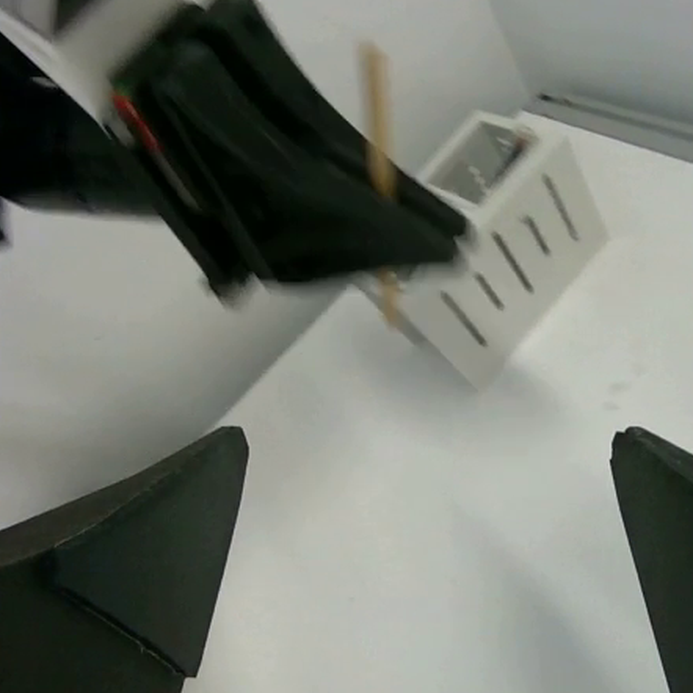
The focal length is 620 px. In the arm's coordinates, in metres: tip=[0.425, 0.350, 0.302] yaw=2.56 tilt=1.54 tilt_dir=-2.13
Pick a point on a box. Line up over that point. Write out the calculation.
Box: pixel (519, 250)
Going straight down, the gripper lands at: (681, 675)
Error right in the image ≈ -0.037 m
Error up in the image ≈ 0.301 m
Image right, in the arm's axes = (cos(yaw), sin(yaw)) = (cos(2.56), sin(2.56)) = (-0.836, 0.549)
Image up, in the arm's axes = (-sin(yaw), cos(yaw)) = (-0.549, -0.836)
Move = error right × image right + error up × image up = -0.037 × (-0.836, 0.549) + 0.301 × (-0.549, -0.836) = (-0.134, -0.272) m
Target = tip + move = (0.425, 0.350) + (-0.134, -0.272) = (0.291, 0.078) m
Distance to move = √((-0.134)² + (-0.272)²) = 0.303 m
Lined up before moving (within 0.02 m)? 0.303 ≥ 0.02, so no
